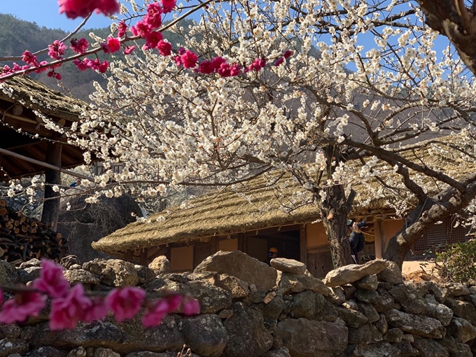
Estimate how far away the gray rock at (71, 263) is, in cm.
441.0
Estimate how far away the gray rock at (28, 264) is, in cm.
410.9
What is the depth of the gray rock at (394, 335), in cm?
561.7
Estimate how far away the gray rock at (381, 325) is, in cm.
561.3
